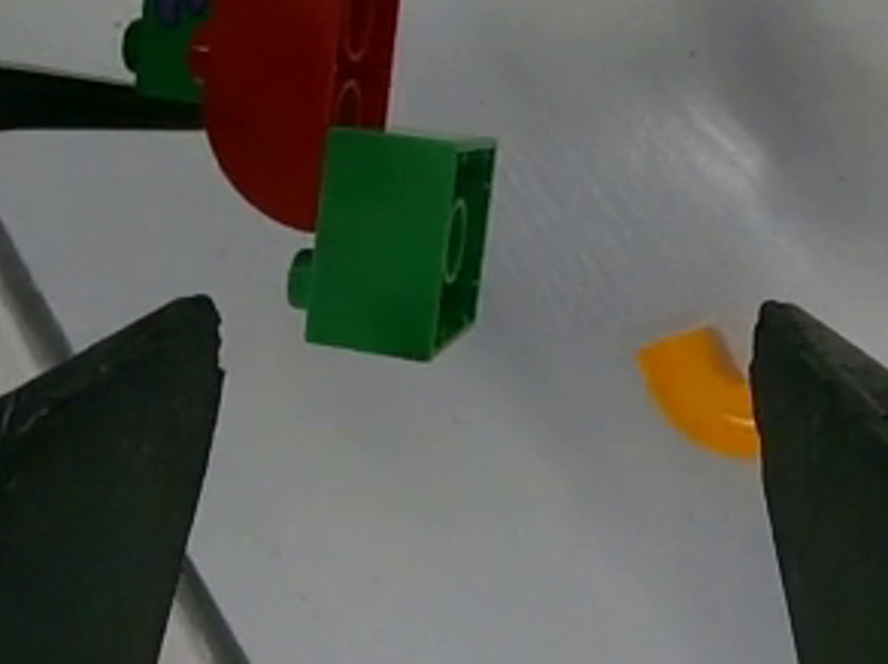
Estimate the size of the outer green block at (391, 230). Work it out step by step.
Actual size ≈ 3.1 cm
Edge pixels: (377, 353), (402, 136)
Size in pixels = √((402 − 377)² + (353 − 136)²) = 218 px
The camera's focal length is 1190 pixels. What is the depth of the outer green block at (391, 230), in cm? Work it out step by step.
Depth = focal length × actual size ÷ size in pixels = 1190 × 3.1 ÷ 218 = 16.9 cm
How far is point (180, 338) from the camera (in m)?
0.134
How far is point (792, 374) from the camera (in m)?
0.128
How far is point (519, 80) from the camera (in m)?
0.299
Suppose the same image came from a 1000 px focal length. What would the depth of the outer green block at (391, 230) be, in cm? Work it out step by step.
Depth = focal length × actual size ÷ size in pixels = 1000 × 3.1 ÷ 218 = 14.2 cm
